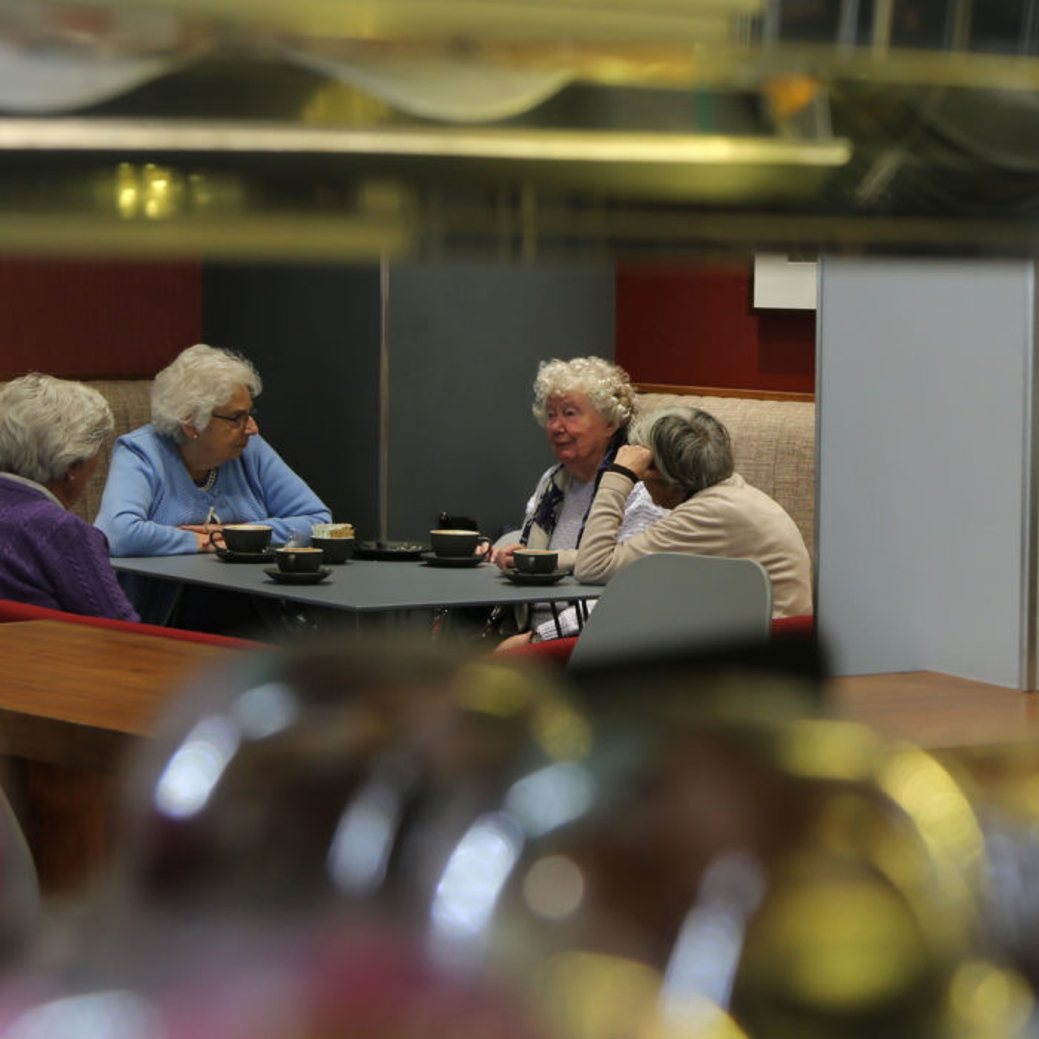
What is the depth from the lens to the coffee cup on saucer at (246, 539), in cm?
889.1
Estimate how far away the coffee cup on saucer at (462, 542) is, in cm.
901.6
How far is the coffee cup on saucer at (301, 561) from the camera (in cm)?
814.4
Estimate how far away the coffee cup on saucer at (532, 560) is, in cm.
829.2
